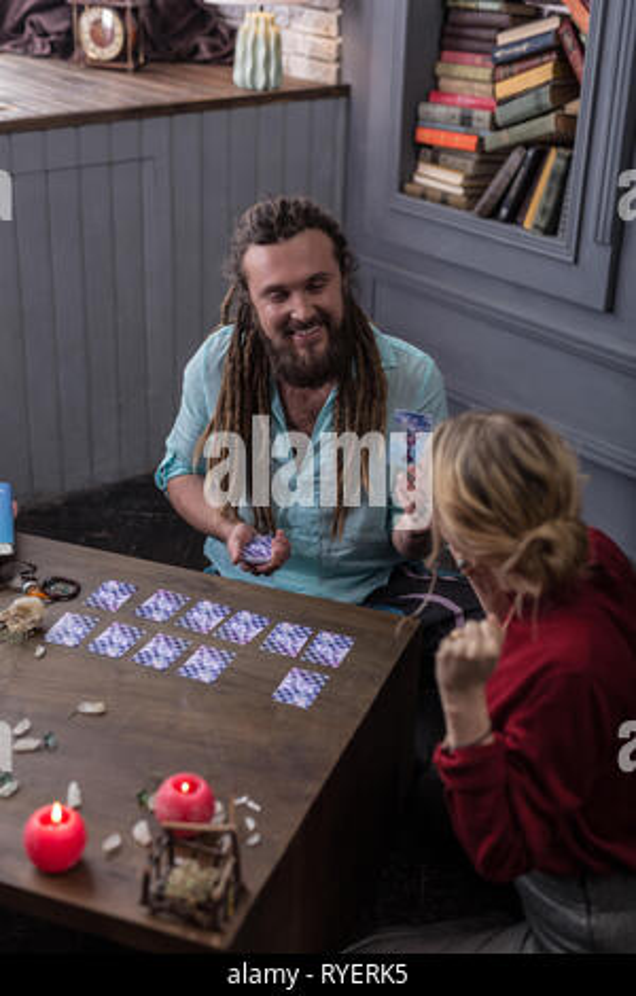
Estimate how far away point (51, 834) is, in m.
1.403
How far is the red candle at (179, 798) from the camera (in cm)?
144.9
